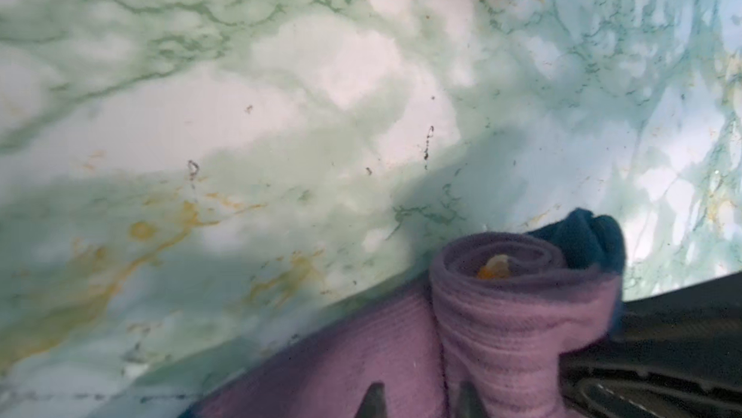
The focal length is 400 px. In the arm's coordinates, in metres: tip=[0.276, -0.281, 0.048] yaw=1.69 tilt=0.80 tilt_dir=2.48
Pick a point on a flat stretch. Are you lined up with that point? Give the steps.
Flat stretch: at (317, 400)
Going straight down, the gripper lands at: (357, 366)
Offset right in the image ≈ -0.012 m
Offset up in the image ≈ -0.006 m
Image right, in the arm's axes = (cos(yaw), sin(yaw)) = (cos(1.69), sin(1.69)) = (-0.119, 0.993)
Image up, in the arm's axes = (-sin(yaw), cos(yaw)) = (-0.993, -0.119)
Move = offset right × image right + offset up × image up = -0.012 × (-0.119, 0.993) + (-0.006) × (-0.993, -0.119) = (0.007, -0.011) m
Target = tip + move = (0.276, -0.281) + (0.007, -0.011) = (0.283, -0.292) m
Length of the move = √(0.007² + (-0.011)²) = 0.013 m
Lined up (within 0.02 m)? 0.013 < 0.02, so yes
